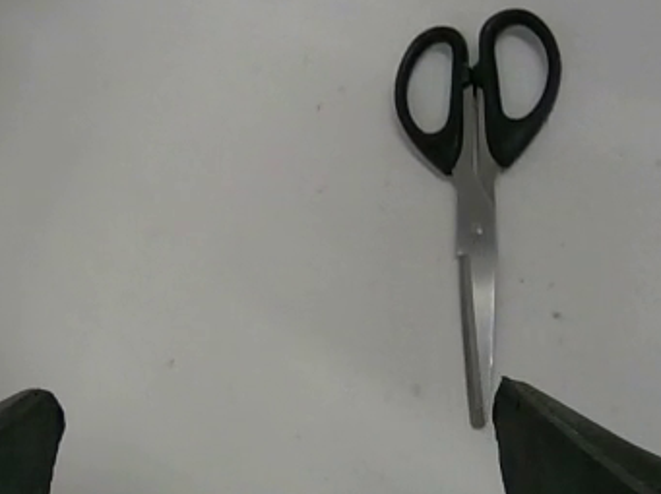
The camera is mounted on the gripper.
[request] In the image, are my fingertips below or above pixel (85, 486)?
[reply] above
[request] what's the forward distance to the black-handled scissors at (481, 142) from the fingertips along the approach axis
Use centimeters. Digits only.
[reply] 15.2
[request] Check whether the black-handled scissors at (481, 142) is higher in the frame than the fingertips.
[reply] yes
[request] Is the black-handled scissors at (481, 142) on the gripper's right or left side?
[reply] right
